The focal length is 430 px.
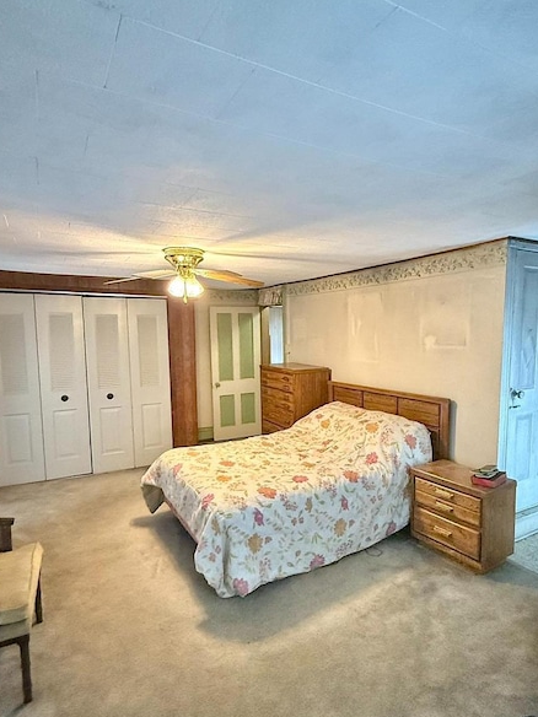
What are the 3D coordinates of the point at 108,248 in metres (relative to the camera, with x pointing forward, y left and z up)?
(3.29, 1.16, 0.80)

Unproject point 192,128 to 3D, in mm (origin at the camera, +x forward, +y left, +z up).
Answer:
(1403, 234, 719)

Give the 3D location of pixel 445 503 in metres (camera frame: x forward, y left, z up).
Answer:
(3.03, -1.30, -1.07)

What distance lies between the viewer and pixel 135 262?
12.9ft

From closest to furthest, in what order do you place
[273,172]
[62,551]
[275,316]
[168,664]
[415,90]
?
[415,90]
[273,172]
[168,664]
[62,551]
[275,316]

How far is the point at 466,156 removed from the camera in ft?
5.14

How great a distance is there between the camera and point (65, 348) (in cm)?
504

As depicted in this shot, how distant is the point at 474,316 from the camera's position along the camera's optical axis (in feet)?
10.9

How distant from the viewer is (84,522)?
3.82 m

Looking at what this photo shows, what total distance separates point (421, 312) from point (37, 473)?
445cm

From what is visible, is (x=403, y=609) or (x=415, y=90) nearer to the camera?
(x=415, y=90)

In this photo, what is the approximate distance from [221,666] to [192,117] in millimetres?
2381

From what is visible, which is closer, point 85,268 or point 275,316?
point 85,268

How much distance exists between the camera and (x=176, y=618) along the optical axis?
2.49 metres

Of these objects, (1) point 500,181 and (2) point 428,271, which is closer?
(1) point 500,181

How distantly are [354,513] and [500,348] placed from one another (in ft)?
5.42

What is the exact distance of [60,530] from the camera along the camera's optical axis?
366cm

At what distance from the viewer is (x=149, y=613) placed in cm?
255

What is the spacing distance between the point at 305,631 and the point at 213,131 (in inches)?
96.3

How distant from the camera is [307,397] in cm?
493

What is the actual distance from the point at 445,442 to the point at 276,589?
1828 millimetres

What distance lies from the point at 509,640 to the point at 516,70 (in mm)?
2575

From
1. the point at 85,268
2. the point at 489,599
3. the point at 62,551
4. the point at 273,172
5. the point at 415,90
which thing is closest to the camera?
the point at 415,90
